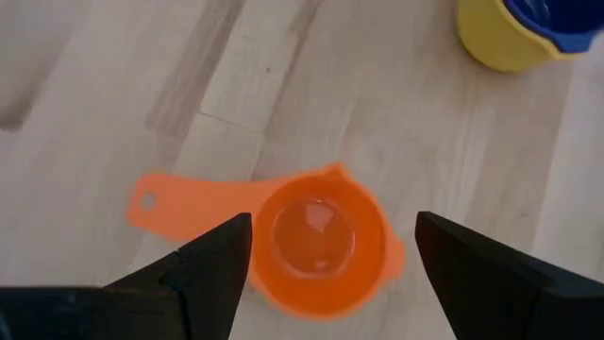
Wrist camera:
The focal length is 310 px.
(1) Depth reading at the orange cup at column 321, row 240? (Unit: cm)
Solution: 18.5 centimeters.
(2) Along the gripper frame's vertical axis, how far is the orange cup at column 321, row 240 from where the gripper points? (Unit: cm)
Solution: Down: 4.8 centimeters.
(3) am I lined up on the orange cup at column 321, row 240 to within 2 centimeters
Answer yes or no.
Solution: No.
